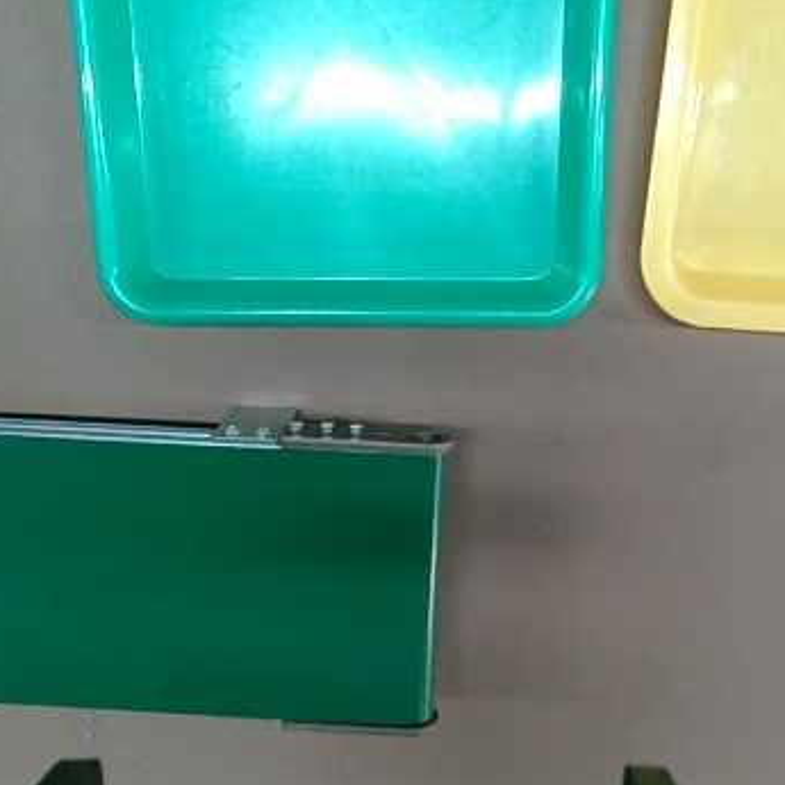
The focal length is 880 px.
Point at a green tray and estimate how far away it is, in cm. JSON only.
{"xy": [344, 112], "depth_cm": 43.7}
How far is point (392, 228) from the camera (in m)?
0.453
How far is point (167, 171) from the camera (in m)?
0.447
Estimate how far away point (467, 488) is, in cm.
49.3
